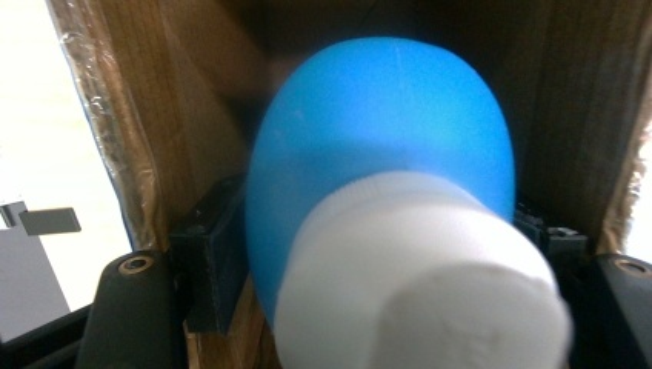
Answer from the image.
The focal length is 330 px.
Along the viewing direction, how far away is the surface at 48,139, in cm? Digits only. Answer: 24.4
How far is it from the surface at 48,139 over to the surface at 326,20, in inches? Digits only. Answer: 8.7
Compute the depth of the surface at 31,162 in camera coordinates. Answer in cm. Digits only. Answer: 25.2
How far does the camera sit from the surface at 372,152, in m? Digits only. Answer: 0.074
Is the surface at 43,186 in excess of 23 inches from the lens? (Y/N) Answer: N
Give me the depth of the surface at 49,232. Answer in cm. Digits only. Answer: 27.2
